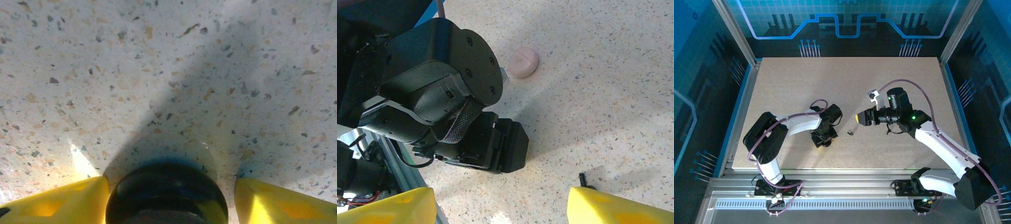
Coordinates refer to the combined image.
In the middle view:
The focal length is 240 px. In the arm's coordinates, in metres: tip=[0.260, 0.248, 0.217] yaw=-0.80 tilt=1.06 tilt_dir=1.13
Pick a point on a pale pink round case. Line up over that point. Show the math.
Pale pink round case: pixel (524, 61)
Spot straight below the gripper: (608, 223)
Offset right in the image ≈ -0.070 m
Offset up in the image ≈ 0.223 m
Image right, in the arm's axes = (cos(yaw), sin(yaw)) = (cos(-0.80), sin(-0.80)) = (0.697, -0.717)
Image up, in the arm's axes = (-sin(yaw), cos(yaw)) = (0.717, 0.697)
Move = offset right × image right + offset up × image up = -0.070 × (0.697, -0.717) + 0.223 × (0.717, 0.697) = (0.111, 0.206) m
Target = tip + move = (0.260, 0.248) + (0.111, 0.206) = (0.371, 0.454) m
Distance to move = √(0.111² + 0.206²) = 0.234 m
Lined up already (within 0.02 m)? 0.234 ≥ 0.02, so no
